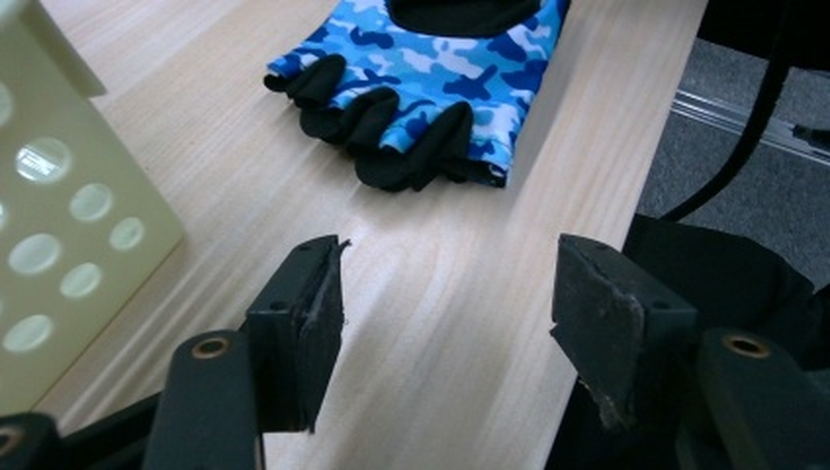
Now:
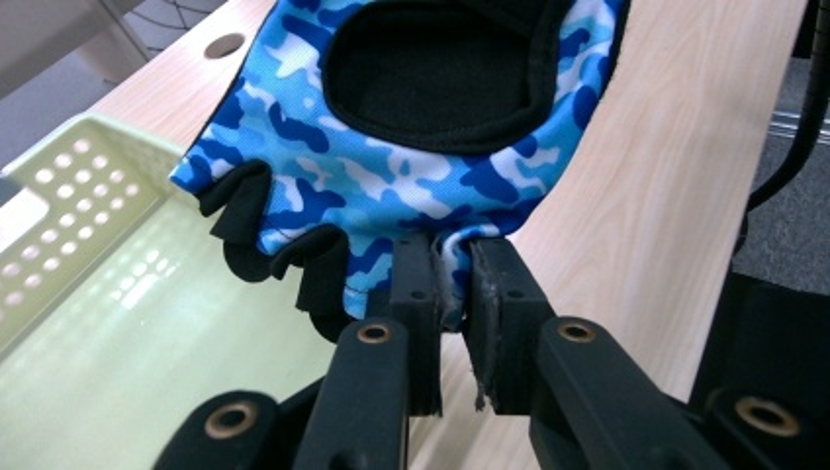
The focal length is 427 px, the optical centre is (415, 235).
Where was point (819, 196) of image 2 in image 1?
[688, 174]
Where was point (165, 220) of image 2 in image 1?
out of view
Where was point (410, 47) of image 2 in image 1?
moved
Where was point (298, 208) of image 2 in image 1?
moved
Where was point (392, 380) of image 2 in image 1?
on the gripper
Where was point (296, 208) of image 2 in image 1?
moved
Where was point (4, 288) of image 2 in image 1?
out of view
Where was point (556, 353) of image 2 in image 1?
on the gripper
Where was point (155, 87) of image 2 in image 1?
out of view
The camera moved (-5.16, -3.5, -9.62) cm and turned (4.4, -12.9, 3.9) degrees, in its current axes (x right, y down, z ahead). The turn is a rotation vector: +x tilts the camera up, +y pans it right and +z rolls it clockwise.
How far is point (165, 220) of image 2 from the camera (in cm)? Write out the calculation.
Match in image 1: out of view, so can't triangulate
Depth by eye ~ 33.3 cm
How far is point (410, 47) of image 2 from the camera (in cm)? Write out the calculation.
Match in image 1: it moved, so can't triangulate
Depth by eye ~ 10.4 cm
